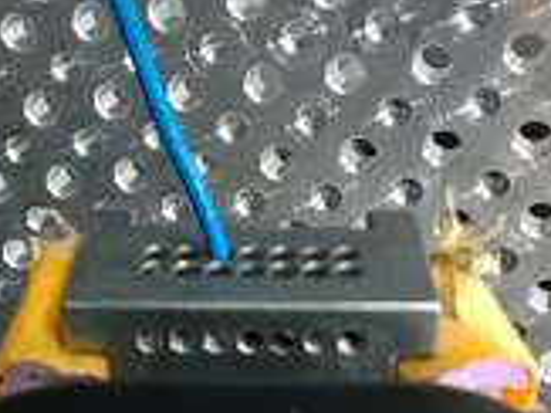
**Question:** Which is the more faraway one, the connector at [245, 286] or the point at [532, 194]?
**Answer:** the point at [532, 194]

**Question:** depth of the point at [140, 319]
**Answer:** 11.5 centimetres

**Question:** Which is nearer in depth, the point at [21, 204] or the point at [187, 289]?
**Answer:** the point at [187, 289]

